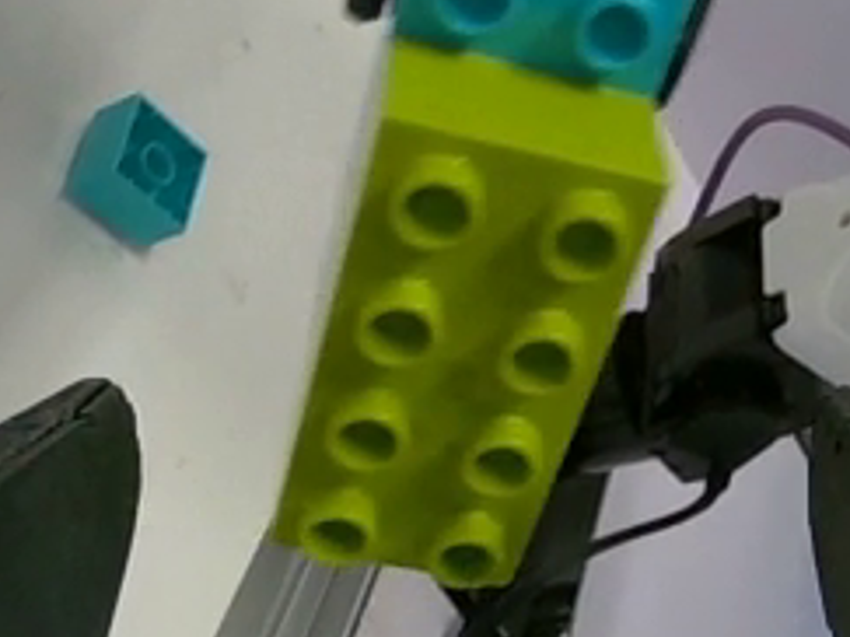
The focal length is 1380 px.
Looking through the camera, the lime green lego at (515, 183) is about 14.5 cm away.
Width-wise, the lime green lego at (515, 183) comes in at 3.1 cm.
